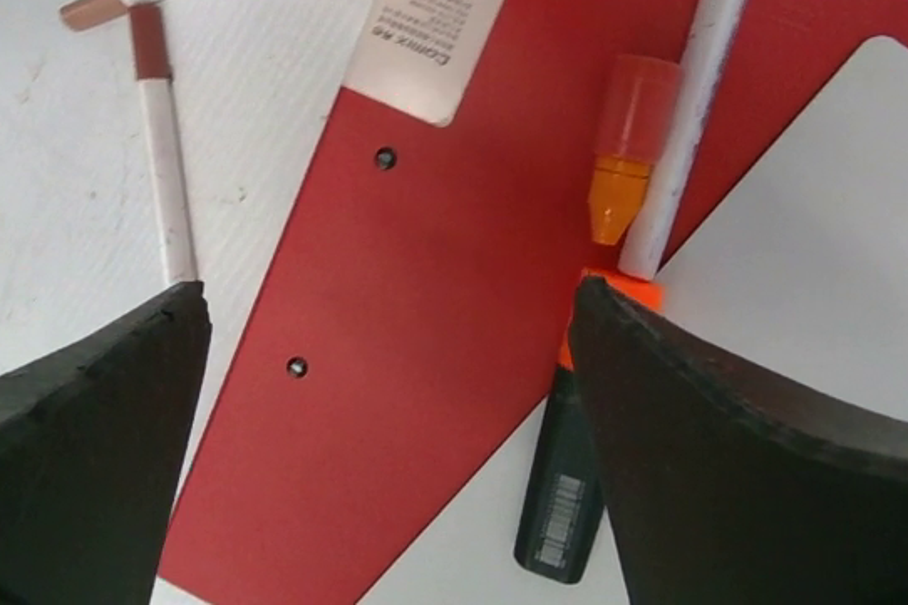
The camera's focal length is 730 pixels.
Hey, how wide's the orange-capped marker at <637, 111>?
The orange-capped marker at <637, 111>: about 1.9 centimeters.
Along whichever side is longest, how long is the orange-capped marker at <637, 111>?
5.8 centimeters or so.
What is the depth value of the red folder at <436, 253>?
I'd estimate 25.4 centimeters.
